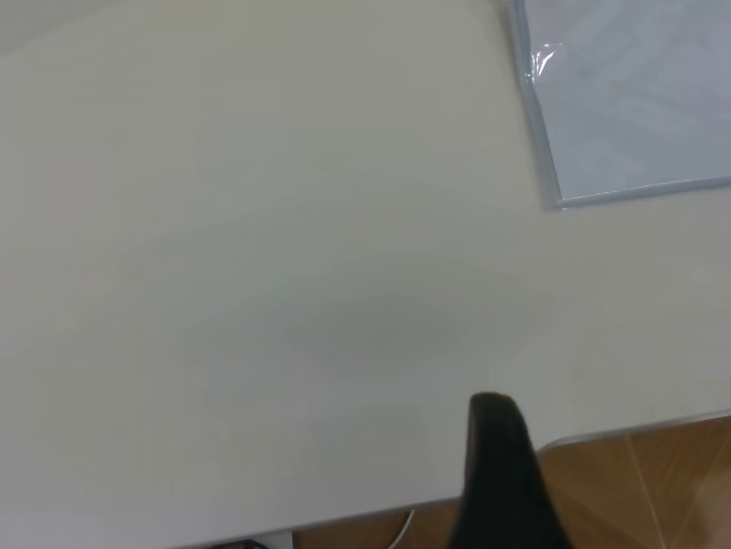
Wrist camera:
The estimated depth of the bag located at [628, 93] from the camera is 54.5 centimeters.
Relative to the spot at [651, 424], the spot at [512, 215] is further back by 6.7 centimeters.
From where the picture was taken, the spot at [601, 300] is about 47.4 centimeters away.
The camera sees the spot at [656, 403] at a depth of 44.4 centimeters.
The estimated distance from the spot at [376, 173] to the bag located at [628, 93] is 20.6 centimeters.
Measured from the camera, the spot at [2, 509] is 43.5 centimeters away.
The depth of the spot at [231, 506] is 42.9 centimeters.
